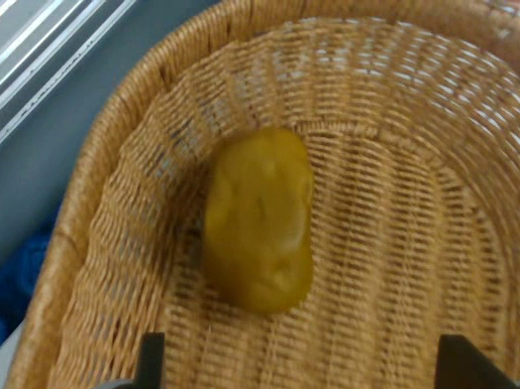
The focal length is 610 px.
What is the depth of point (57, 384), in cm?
26.6
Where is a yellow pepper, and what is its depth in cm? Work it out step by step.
Position in the image: (260, 232)
Edge pixels: (256, 313), (258, 130)
Size in pixels = √((258 − 256)² + (313 − 130)²) = 183 px
Physical size ≈ 8.9 cm
Depth = focal length × physical size / size in pixels = 610 × 8.9 / 183 = 29.7 cm
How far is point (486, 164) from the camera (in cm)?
32.9
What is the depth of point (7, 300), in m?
0.59
